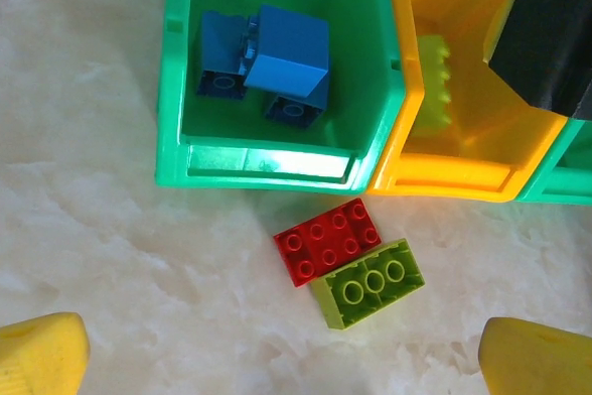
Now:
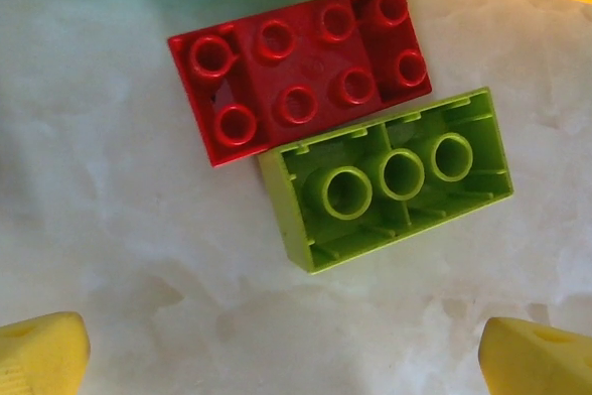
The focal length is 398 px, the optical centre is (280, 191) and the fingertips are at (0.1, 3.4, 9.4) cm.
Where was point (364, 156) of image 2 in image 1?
[358, 275]
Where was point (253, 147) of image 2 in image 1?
[312, 277]
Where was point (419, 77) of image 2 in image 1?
[375, 238]
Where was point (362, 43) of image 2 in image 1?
[350, 228]
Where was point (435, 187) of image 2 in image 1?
[390, 285]
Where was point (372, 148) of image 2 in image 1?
[360, 271]
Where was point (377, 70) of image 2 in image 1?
[357, 238]
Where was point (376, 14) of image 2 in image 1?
[353, 215]
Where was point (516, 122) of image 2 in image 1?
[425, 247]
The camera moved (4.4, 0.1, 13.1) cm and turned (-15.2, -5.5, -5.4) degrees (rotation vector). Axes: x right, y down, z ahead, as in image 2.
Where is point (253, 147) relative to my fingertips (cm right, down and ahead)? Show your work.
Same point in image 1: (312, 277)
Lens distortion: small
Without the rotation = (312, 277) rotated by (15.2, 5.5, 5.4) degrees = (347, 175)
Shift in x = 347 - 253 = 94 px
Pixels from centre = 347 - 280 = 67 px
Depth = (focal length * move right - pixels from centre * move ahead) / shift = (398 * 4.4 - 67 * 13.1) / 94 = (1751.2 - 877.7) / 94 = 873.5 / 94 = 9.3 cm
Right of the camera = (x - centre x) * depth / focal length = (253 - 280) * 9.3 / 398 = -0.6 cm
Down from the camera = (y - centre y) * depth / focal length = (147 - 191) * 9.3 / 398 = -1.0 cm
From the fingertips = (right, down, depth) - fingertips = (-0.6, -1.0, 9.3) - (0.1, 3.4, 9.4) = (-0.7, -4.4, -0.1) cm
Would closing now pinch that exact spot? no
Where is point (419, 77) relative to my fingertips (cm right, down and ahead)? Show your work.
Same point in image 1: (375, 238)
Lens distortion: small
Without the rotation = (375, 238) rotated by (15.2, 5.5, 5.4) degrees = (417, 143)
Shift in y = 143 - 77 = 66 px
Pixels from centre = 143 - 191 = -48 px
Depth = (focal length * move down - pixels from centre * move ahead) / shift = (398 * 0.1 - (-48) * 13.1) / 66 = (39.8 - (-628.8)) / 66 = 668.6 / 66 = 10.1 cm
Right of the camera = (x - centre x) * depth / focal length = (419 - 280) * 10.1 / 398 = 3.5 cm
Down from the camera = (y - centre y) * depth / focal length = (77 - 191) * 10.1 / 398 = -2.9 cm
From the fingertips = (right, down, depth) - fingertips = (3.5, -2.9, 10.1) - (0.1, 3.4, 9.4) = (3.4, -6.3, 0.7) cm
Would closing now pinch that exact spot? no
